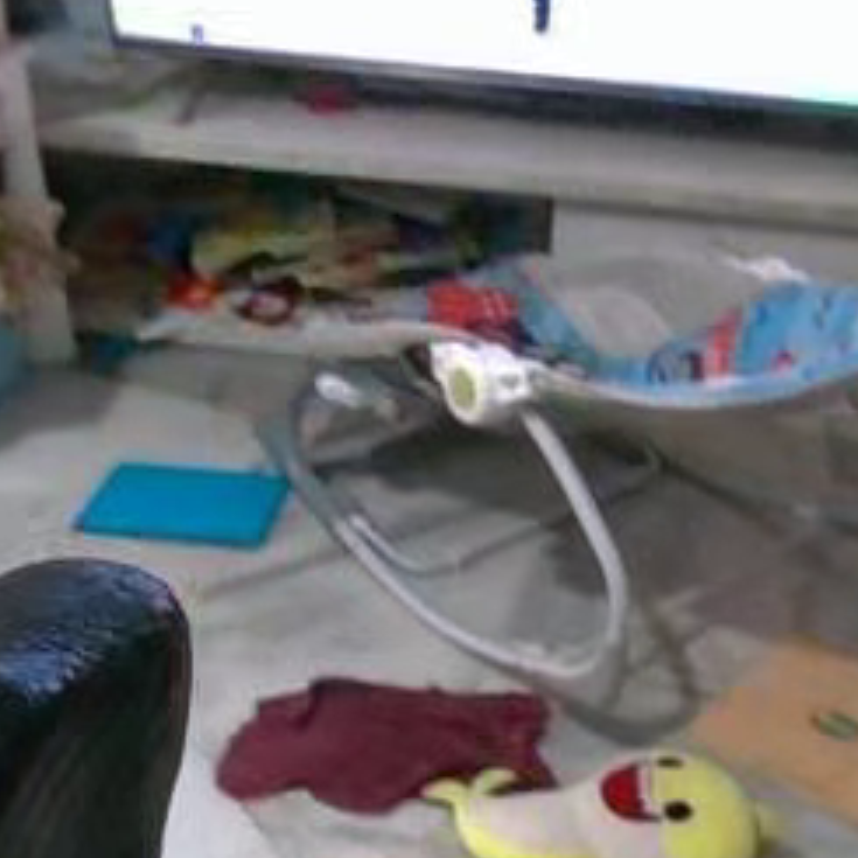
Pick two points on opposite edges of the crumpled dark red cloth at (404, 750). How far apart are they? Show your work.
True size ≈ 27.2 cm
Edge pixels: (231, 737), (545, 762)
Size in pixels = sqrt((545 - 231)^2 + (762 - 737)^2) = 315 px
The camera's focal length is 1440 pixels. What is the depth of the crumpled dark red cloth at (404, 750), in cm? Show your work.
Distance = focal length * true size / size in pixels = 1440 * 27.2 / 315 = 124.3 cm
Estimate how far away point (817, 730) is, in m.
1.285
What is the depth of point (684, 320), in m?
1.478
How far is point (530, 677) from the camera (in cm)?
133.3
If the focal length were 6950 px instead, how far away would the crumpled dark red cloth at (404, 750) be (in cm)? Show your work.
Distance = focal length * true size / size in pixels = 6950 * 27.2 / 315 = 600.1 cm
